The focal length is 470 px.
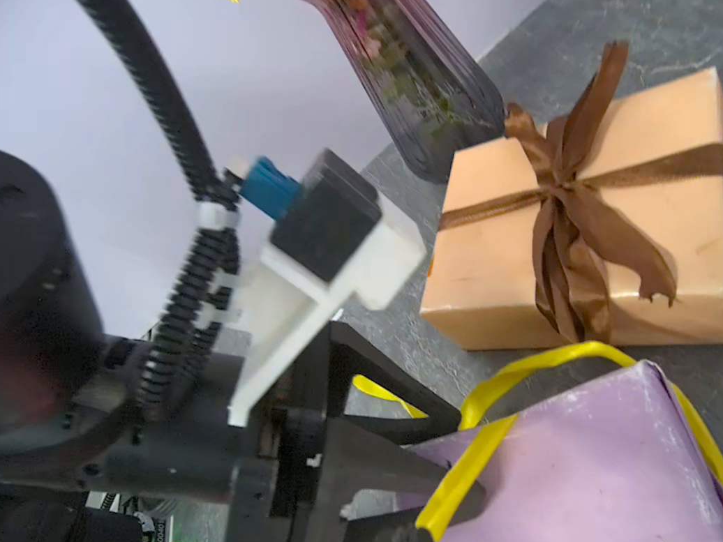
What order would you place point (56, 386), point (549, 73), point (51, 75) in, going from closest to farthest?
point (56, 386), point (549, 73), point (51, 75)

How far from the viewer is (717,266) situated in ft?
0.623

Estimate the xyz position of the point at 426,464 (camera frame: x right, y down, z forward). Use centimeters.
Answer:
(2.9, 7.9, 20.0)

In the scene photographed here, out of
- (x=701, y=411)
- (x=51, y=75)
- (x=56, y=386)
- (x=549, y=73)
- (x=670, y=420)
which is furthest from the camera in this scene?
(x=51, y=75)

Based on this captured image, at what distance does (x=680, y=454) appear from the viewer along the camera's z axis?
157mm

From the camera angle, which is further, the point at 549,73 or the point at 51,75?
the point at 51,75

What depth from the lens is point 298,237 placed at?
0.146 metres

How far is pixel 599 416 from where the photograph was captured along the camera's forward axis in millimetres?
176

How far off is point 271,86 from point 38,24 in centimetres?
21.0

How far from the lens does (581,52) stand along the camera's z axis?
1.332ft

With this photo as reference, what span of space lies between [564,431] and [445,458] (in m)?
0.055

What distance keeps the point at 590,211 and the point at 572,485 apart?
0.435ft

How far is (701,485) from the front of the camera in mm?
152

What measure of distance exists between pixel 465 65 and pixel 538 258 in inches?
8.26

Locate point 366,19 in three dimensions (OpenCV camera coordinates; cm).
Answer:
(0.6, -17.0, 35.1)

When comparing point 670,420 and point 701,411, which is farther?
point 701,411

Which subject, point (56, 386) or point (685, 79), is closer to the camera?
point (56, 386)

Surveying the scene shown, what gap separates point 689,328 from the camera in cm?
21.2

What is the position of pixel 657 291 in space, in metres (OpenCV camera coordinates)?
(0.133, 0.009, 0.200)

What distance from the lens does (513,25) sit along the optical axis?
535 millimetres

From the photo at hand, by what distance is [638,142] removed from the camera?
24.5 cm

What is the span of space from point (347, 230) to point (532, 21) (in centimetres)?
43.8

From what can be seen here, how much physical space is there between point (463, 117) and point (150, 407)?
0.325 metres
